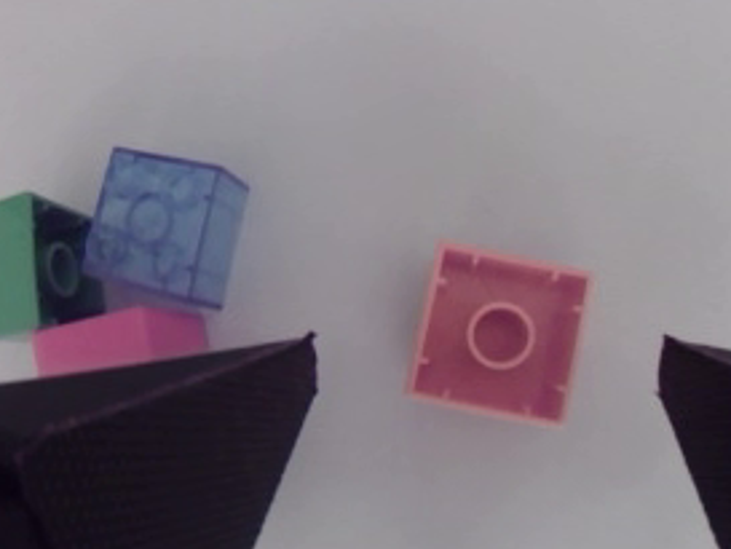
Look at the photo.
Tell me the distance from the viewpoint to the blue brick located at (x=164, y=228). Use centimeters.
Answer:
13.4 centimeters, roughly.
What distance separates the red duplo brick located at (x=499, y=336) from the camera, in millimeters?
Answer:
Its depth is about 120 millimeters.
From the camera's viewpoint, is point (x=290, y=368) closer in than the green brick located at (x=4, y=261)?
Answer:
yes
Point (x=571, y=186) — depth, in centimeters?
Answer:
It's 13.8 centimeters away.
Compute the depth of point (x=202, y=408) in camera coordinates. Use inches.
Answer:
Roughly 2.9 inches from the viewpoint.
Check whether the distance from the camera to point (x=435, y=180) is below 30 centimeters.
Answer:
yes
